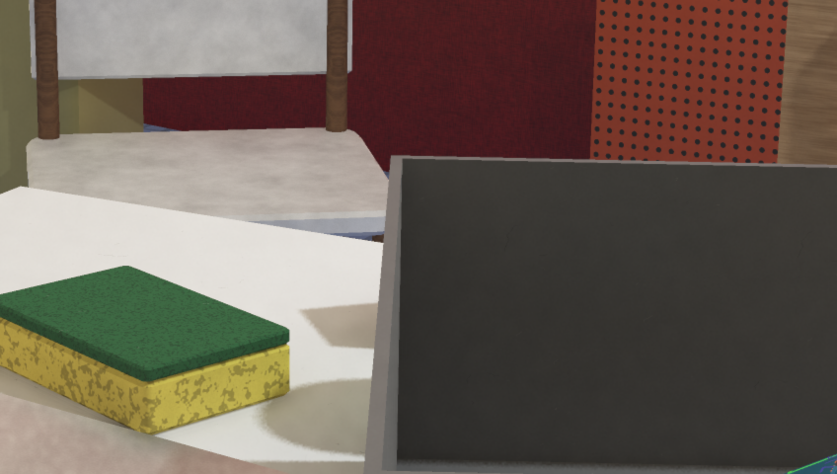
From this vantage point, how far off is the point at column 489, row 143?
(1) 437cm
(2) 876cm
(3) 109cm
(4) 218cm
1
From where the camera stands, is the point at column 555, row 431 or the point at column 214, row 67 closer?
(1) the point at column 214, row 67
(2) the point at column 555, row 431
2
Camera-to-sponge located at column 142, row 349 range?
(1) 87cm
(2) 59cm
1
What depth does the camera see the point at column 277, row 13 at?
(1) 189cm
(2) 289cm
2
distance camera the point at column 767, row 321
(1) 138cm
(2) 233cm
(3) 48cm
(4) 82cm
4
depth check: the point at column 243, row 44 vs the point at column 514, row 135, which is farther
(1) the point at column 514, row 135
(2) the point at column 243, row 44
1
